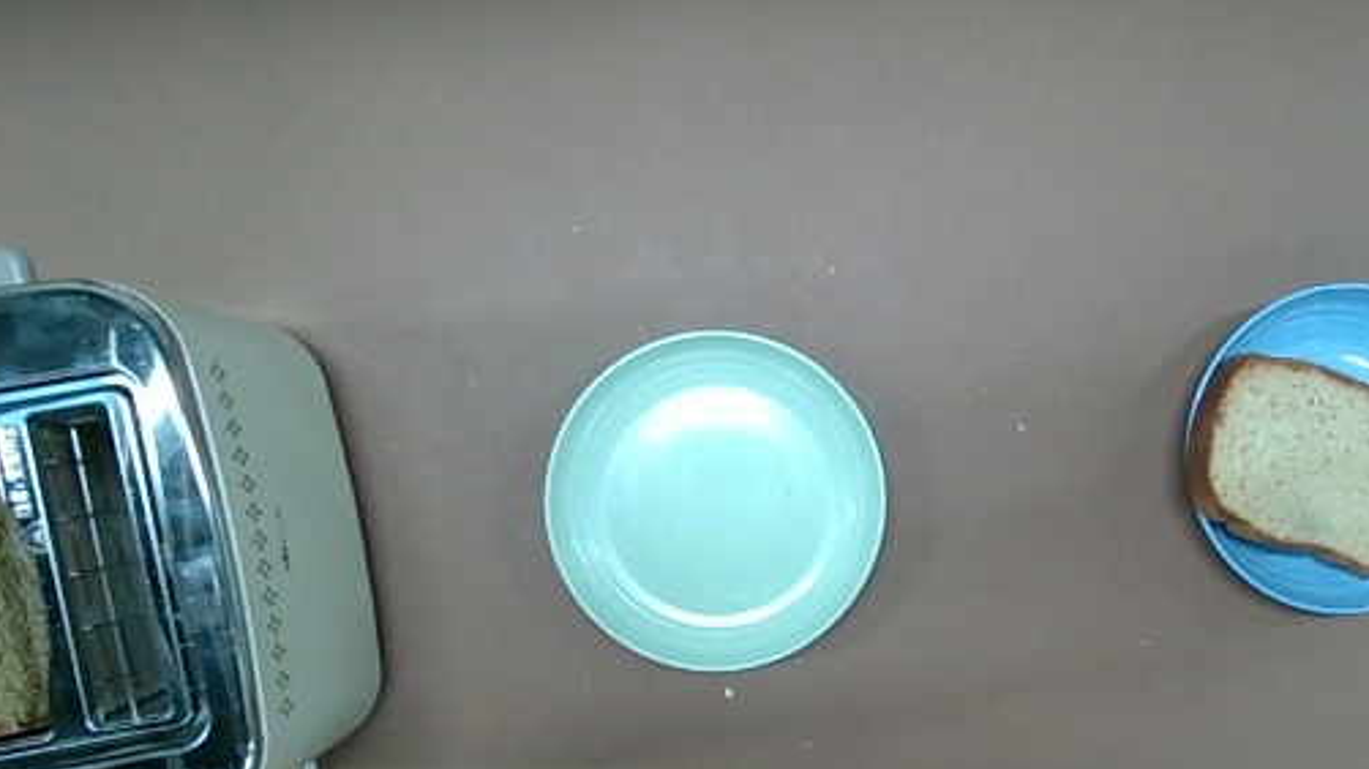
**Suppose the frame gets spun around a half turn. Would the toaster near (159, 448) then be to the left or right of the slice near (1299, 448)?**
Right.

**A robot computes the horizontal offset from the slice near (1299, 448) to the toaster near (159, 448) in image pixels, with x increasing rightward. Is that offset positive or negative?**
Negative.

